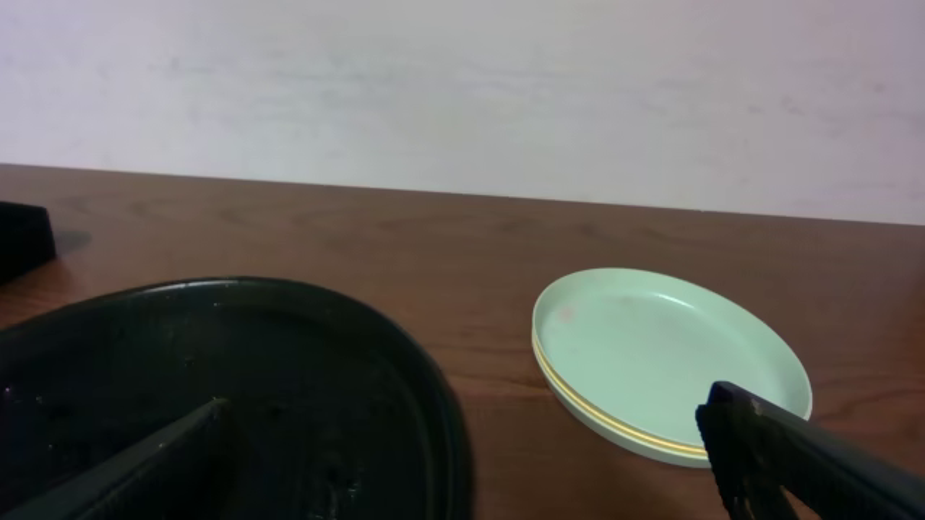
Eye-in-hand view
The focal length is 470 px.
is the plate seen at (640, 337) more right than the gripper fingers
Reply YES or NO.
YES.
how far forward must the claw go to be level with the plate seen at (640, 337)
235 mm or so.
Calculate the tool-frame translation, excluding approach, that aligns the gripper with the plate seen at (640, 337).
You'd move 141 mm right and 136 mm down.
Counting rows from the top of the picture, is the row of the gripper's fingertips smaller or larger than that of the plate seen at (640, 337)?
The row number is larger for the gripper's fingertips.
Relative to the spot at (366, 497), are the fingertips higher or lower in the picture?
In the picture, the fingertips appear higher than the spot at (366, 497).
